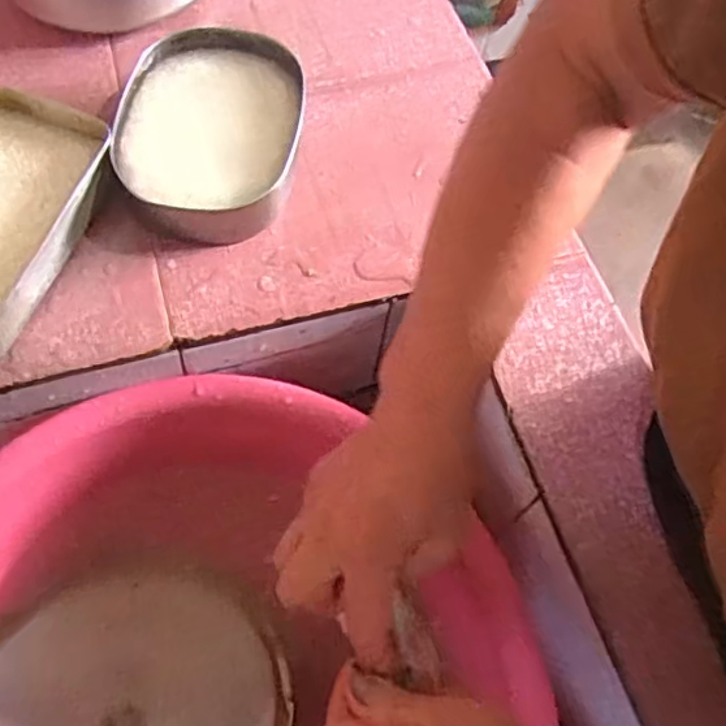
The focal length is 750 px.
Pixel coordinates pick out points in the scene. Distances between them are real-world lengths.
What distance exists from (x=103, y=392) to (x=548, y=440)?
0.988 ft

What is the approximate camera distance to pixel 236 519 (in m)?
0.61

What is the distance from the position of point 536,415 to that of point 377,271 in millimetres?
143

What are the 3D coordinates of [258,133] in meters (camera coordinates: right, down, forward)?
(-0.079, -0.172, 0.531)

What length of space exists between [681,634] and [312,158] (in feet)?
1.27

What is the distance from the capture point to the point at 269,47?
551 millimetres

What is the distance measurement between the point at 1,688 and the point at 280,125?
443 millimetres

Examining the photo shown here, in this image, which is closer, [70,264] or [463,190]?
[463,190]

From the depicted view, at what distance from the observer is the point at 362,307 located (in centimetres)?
52.7

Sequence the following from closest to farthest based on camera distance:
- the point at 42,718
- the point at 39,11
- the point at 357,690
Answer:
the point at 357,690 → the point at 42,718 → the point at 39,11

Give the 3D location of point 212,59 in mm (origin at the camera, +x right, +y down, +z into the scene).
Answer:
(-118, -237, 545)

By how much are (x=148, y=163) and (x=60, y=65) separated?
16.2 cm

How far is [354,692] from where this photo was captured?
37.8cm

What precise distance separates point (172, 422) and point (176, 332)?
0.241 feet

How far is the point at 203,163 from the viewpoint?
1.668 feet

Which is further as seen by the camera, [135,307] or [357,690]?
[135,307]

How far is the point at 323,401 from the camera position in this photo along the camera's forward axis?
52.8 cm

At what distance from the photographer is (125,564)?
58.6cm

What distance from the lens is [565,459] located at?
493 millimetres

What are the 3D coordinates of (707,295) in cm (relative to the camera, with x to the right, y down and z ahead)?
(13.6, -3.0, 32.0)

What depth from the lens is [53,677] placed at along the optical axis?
1.748 ft

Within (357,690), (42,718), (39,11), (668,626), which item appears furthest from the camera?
(39,11)

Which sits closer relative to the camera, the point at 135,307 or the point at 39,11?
the point at 135,307
